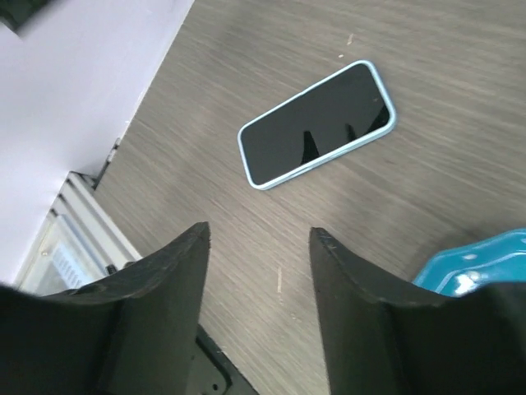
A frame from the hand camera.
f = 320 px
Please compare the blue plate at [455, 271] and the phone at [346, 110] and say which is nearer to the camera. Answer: The blue plate
